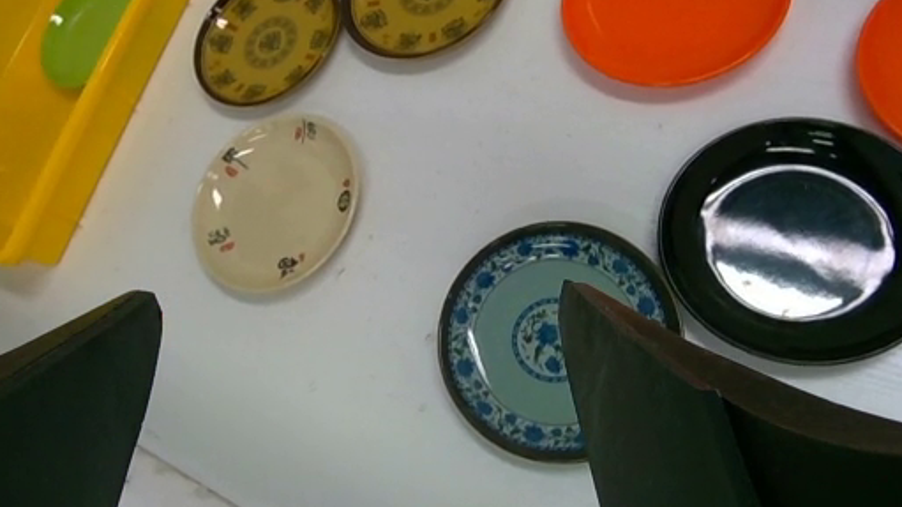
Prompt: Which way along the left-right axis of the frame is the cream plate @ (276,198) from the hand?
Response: left

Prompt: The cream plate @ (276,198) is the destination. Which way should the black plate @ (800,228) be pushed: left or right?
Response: left

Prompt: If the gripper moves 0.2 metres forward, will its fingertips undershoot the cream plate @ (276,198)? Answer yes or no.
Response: yes

